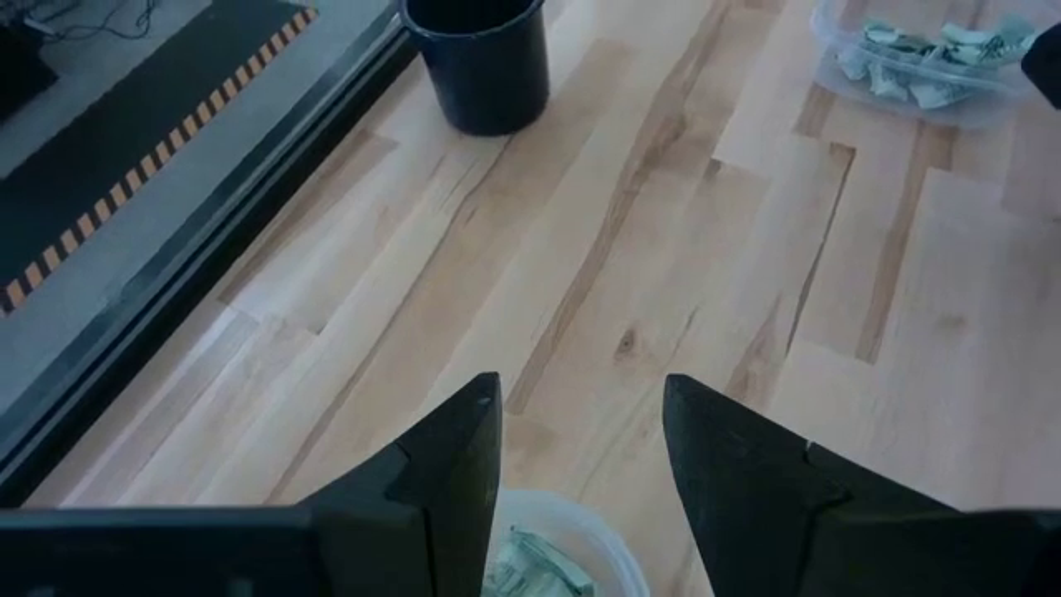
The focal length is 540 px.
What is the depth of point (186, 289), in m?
0.359
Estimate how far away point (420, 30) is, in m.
0.346
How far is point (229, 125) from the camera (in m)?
1.830
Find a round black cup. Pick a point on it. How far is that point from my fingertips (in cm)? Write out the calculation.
Where the fingertips would meet: at (584, 397), depth ≈ 11.0 cm
Round black cup: at (476, 35), depth ≈ 33.7 cm
Forward = object depth - fingertip depth = 33.7 - 11.0 = 22.7 cm
Right of the fingertips ≈ -4.7 cm
Down from the fingertips ≈ -18.8 cm
Distance = sqrt(forward^2 + right^2 + down^2) = sqrt(22.7^2 + (-4.7)^2 + (-18.8)^2) = 29.8 cm
